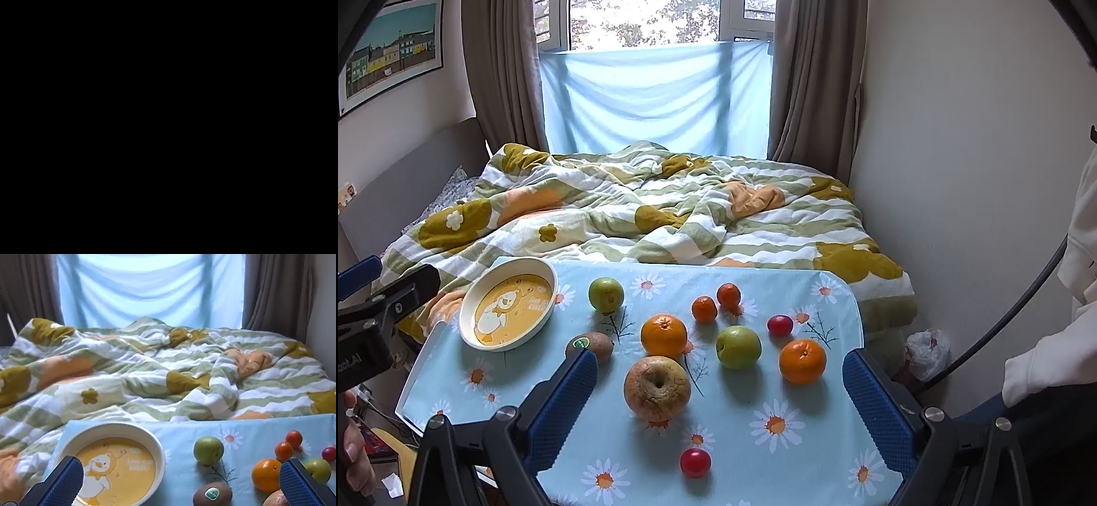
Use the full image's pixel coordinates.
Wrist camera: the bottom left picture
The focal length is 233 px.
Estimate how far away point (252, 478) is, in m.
0.353
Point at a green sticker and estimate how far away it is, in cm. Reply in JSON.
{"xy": [212, 498], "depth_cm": 31.4}
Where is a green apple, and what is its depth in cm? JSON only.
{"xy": [209, 450], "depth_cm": 38.2}
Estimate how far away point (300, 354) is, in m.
1.109
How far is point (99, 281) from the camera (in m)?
1.408
